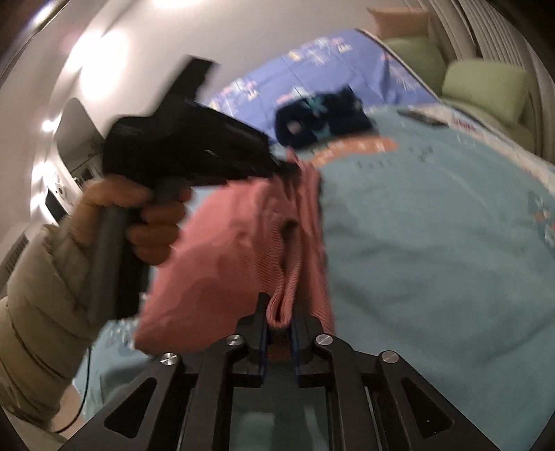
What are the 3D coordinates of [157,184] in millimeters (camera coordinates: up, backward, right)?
(43, -131, -86)

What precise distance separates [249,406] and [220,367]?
0.073 meters

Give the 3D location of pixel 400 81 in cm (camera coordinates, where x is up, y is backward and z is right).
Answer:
(73.9, -63.8, 55.2)

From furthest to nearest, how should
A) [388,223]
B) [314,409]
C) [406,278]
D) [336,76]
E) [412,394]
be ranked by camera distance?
1. [336,76]
2. [388,223]
3. [406,278]
4. [314,409]
5. [412,394]

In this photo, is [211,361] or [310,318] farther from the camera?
[310,318]

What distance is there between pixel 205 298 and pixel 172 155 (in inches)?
3.75

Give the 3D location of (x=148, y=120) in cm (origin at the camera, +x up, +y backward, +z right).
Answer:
(7.8, -10.0, -8.2)

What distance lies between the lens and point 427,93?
0.576m

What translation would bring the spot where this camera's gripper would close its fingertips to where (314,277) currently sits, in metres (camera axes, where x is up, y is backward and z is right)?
(0.015, -0.013, 0.023)

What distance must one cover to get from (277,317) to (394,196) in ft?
0.520

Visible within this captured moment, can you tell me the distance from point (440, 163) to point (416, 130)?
0.594 ft

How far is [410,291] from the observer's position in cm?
11.1

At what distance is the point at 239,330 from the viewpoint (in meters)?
0.088

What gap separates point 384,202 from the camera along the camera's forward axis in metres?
0.181

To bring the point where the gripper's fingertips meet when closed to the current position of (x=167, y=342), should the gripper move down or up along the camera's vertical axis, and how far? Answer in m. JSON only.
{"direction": "down", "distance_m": 0.032}

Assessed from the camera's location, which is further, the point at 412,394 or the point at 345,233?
the point at 345,233

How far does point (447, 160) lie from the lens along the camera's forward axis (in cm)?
19.6

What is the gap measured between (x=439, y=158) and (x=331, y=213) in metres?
0.178

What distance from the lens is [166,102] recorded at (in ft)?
0.355

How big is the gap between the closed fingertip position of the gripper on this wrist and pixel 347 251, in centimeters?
6.8

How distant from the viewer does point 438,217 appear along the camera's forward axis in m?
0.141

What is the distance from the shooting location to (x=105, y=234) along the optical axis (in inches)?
4.40

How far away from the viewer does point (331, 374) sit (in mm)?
62

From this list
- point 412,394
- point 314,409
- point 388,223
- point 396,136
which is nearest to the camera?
point 412,394

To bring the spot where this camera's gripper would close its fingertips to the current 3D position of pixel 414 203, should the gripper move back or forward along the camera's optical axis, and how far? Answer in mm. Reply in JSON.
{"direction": "forward", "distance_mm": 34}

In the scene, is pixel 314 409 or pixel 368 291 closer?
pixel 314 409

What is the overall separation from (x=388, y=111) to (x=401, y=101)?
0.944 ft
